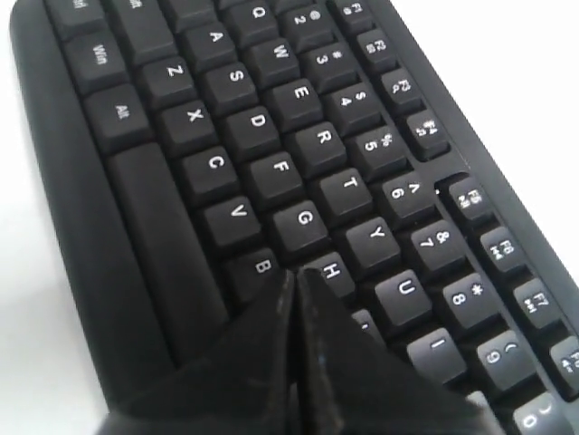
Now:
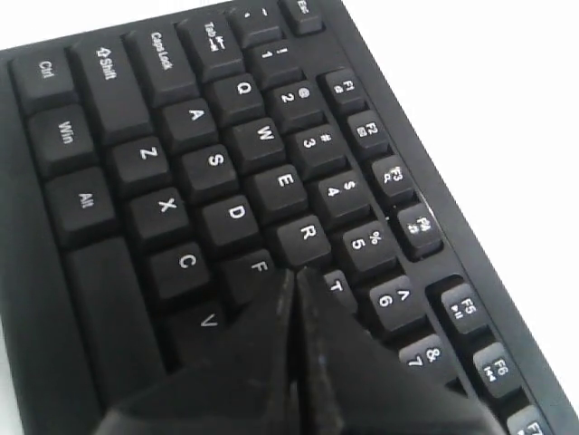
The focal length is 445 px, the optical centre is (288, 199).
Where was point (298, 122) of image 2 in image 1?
[311, 41]
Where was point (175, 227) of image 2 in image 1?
[203, 134]
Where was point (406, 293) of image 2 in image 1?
[416, 187]
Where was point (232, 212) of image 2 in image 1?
[254, 120]
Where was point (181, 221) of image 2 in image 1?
[208, 129]
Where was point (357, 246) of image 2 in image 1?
[370, 148]
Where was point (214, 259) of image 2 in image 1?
[240, 162]
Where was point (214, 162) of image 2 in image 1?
[235, 78]
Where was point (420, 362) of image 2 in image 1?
[430, 244]
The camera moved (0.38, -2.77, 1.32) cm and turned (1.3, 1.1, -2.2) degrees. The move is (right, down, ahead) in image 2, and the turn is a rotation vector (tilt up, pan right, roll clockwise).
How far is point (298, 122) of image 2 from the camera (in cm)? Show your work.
Match in image 1: (311, 41)
Lens distortion: small
Without the rotation = (311, 41) rotated by (-1.3, -1.1, 2.2) degrees = (308, 53)
Parallax in y = 53 - 122 = -69 px
Pixels from centre = 53 - 199 = -146 px
Depth = (focal length · move down - pixels from centre · move ahead) / parallax = (445 · (-2.77) - (-146) · 1.32) / (-69) = (-1232.65 - (-192.72)) / (-69) = -1039.93 / (-69) = 15.1 cm
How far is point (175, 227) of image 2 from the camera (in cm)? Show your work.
Match in image 1: (203, 134)
Lens distortion: small
Without the rotation = (203, 134) rotated by (-1.3, -1.1, 2.2) degrees = (197, 141)
Parallax in y = 141 - 227 = -86 px
Pixels from centre = 141 - 199 = -58 px
Depth = (focal length · move down - pixels from centre · move ahead) / parallax = (445 · (-2.77) - (-58) · 1.32) / (-86) = (-1232.65 - (-76.56)) / (-86) = -1156.09 / (-86) = 13.4 cm
